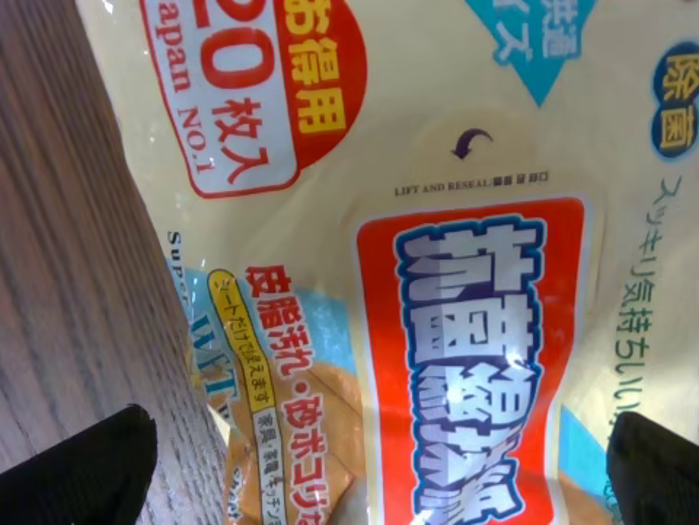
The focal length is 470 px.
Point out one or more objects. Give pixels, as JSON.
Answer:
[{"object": "pack", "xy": [487, 263]}]

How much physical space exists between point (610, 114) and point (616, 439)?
0.075 m

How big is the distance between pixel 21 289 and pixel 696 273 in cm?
18.1

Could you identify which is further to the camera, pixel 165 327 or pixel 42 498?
pixel 165 327

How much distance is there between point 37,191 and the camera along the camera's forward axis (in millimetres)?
120

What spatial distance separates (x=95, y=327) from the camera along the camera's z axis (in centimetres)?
12.7

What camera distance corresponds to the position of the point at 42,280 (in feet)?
0.407

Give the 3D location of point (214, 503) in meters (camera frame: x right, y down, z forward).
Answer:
(-0.038, 0.069, 0.138)

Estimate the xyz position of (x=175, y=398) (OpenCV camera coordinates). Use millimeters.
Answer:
(-47, 37, 131)

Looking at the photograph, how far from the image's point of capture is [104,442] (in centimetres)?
8.1

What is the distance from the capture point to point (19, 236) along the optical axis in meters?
0.122

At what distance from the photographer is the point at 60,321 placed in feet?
0.414

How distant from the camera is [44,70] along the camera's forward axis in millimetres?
114

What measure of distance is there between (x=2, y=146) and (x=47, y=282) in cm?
3.4

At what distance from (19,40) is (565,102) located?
128 mm

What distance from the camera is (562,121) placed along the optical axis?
0.110 metres
